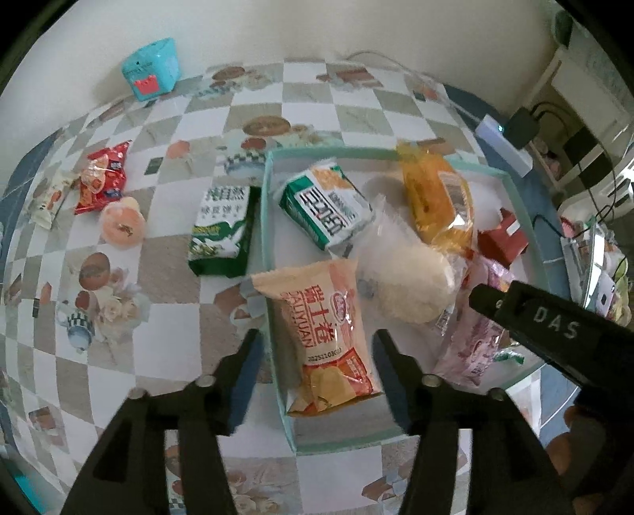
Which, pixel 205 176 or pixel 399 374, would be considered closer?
pixel 399 374

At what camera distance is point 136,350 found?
153mm

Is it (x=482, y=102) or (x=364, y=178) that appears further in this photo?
(x=482, y=102)

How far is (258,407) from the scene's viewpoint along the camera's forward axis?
0.15 m

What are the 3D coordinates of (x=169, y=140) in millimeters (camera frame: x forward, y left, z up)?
(219, 174, 157)

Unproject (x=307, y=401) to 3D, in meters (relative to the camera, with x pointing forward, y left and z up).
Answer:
(0.130, 0.005, -0.076)

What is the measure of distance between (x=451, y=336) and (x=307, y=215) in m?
0.14

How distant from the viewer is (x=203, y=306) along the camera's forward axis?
171mm

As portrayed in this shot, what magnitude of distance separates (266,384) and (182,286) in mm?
101

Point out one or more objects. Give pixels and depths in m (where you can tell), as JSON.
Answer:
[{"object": "green-and-white packet", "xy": [329, 210], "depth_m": 0.173}, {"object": "dark green packet", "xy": [222, 238], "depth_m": 0.162}, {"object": "checked tablecloth", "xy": [159, 357], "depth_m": 0.155}, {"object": "red packet", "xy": [103, 178]}, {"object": "peach-coloured jelly cup", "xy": [121, 226], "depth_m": 0.158}, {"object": "orange Swiss-roll pack", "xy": [323, 341], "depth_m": 0.129}]

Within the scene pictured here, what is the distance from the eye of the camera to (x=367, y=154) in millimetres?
202

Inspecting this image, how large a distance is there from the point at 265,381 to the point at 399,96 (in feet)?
1.32

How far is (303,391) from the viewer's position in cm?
13.3

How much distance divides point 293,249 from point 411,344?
0.12m

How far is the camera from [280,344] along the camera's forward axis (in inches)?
5.92

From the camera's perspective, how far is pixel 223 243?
0.16 m

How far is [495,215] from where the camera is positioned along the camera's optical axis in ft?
0.75

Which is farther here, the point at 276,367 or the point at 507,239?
the point at 507,239
